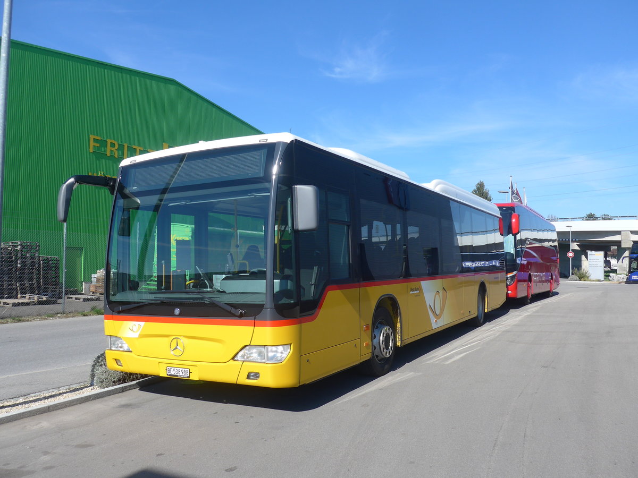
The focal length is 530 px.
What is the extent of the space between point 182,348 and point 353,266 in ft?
7.66

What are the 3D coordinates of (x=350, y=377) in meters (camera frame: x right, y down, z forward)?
(0.45, 1.98, 7.60)

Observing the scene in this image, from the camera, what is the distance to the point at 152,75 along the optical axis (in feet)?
91.9

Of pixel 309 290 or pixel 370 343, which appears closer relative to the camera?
pixel 309 290

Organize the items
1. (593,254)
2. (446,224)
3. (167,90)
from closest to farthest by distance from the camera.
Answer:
1. (446,224)
2. (167,90)
3. (593,254)

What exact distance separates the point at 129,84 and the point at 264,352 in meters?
25.4

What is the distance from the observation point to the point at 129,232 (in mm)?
6262

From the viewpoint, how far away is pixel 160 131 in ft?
94.2

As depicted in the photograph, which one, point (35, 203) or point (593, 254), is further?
point (593, 254)

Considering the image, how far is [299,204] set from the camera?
5309 mm

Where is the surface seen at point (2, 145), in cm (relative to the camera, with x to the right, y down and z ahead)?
(-452, -133, 759)

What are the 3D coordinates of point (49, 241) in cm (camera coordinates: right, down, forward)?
(-1161, 10, 2291)

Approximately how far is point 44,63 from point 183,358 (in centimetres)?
2289

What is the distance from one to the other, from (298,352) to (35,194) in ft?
71.8

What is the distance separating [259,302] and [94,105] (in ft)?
78.5

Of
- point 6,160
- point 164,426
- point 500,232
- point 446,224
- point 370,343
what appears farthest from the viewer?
point 6,160

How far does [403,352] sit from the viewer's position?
32.2ft

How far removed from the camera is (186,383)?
7.24 metres

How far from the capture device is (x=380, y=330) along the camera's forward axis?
296 inches

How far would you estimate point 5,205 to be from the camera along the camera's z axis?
22.0m

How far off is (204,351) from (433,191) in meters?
6.09

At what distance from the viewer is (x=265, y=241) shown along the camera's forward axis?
5.44m

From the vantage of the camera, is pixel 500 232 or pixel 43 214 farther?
pixel 43 214
